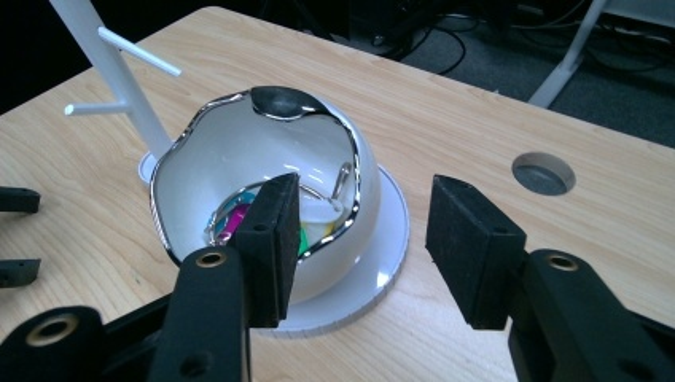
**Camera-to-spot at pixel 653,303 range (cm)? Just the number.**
22.1

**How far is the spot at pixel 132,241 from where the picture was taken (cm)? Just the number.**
28.5

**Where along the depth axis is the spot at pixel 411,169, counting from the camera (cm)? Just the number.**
30.8

